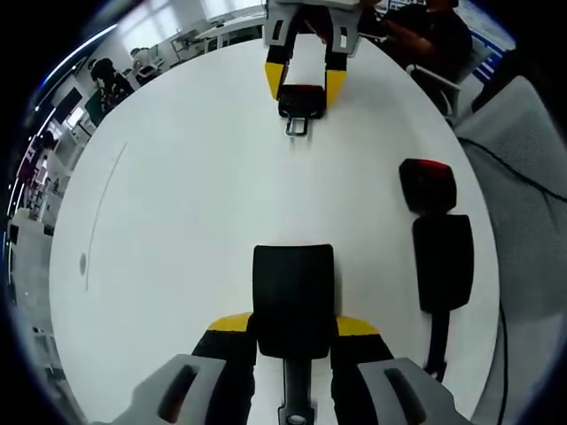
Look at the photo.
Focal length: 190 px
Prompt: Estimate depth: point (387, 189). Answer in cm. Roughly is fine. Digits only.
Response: 15

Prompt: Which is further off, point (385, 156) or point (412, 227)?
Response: point (385, 156)

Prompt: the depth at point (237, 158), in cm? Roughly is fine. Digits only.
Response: 17

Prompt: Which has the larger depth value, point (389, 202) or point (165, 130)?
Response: point (165, 130)

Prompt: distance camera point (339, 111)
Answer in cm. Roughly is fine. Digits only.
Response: 18

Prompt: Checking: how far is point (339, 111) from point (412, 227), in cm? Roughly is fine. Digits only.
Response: 15

